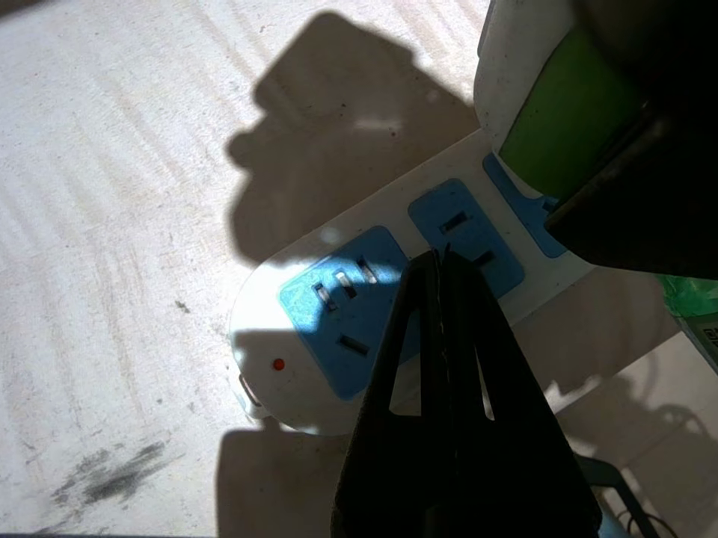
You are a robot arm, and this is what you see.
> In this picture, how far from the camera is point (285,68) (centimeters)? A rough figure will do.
17 cm
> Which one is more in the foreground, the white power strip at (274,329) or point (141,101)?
the white power strip at (274,329)
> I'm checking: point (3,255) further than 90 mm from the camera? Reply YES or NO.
YES
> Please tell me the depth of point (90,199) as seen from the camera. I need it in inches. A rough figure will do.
7 in
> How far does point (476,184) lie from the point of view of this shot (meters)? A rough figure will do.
0.13 m
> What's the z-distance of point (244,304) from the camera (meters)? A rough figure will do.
0.13 m
